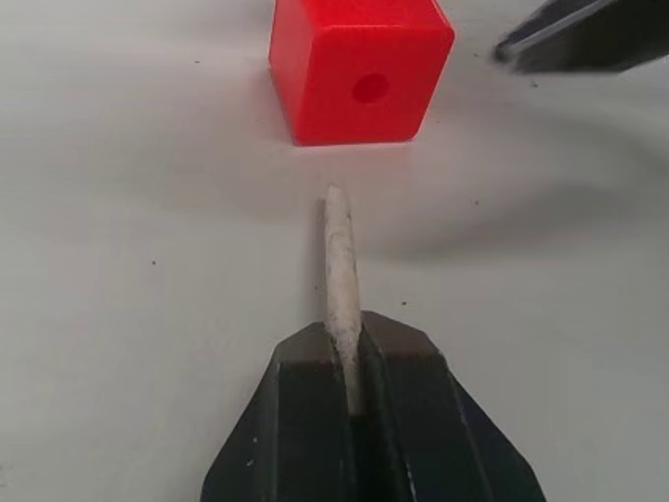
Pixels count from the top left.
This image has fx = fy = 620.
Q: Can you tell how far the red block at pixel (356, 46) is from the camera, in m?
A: Looks like 0.123 m.
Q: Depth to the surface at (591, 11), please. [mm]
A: It's roughly 101 mm from the lens.
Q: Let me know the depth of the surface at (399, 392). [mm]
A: The surface at (399, 392) sits about 71 mm away.
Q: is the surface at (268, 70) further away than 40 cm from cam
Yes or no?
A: No.
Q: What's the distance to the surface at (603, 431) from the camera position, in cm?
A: Depth: 11.0 cm.
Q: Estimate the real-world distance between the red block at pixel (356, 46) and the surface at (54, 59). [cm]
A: Around 7.6 cm.
